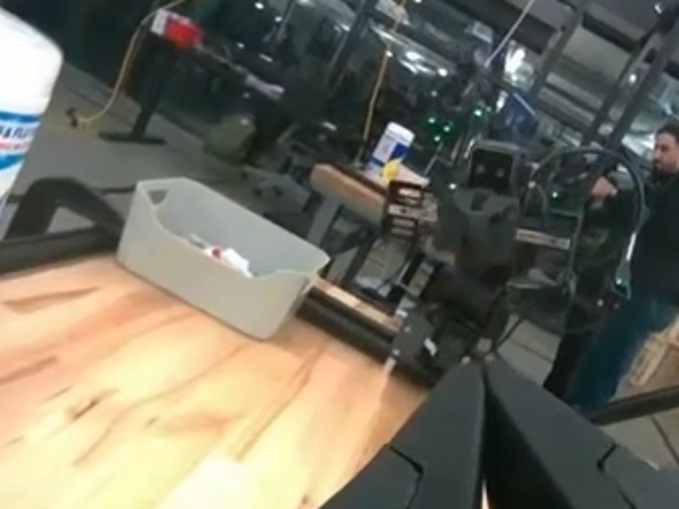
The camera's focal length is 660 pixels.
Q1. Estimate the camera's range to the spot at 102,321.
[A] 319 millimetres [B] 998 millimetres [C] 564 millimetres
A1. C

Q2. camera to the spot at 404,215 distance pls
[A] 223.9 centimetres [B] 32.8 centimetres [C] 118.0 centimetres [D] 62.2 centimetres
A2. D

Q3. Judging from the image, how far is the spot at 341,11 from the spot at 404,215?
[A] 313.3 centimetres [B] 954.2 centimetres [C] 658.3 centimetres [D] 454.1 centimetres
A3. D

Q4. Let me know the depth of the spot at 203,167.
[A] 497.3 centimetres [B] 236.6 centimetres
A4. A

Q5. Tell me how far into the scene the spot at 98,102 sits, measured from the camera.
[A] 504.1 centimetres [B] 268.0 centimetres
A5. A

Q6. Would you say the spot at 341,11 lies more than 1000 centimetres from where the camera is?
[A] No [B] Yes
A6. A

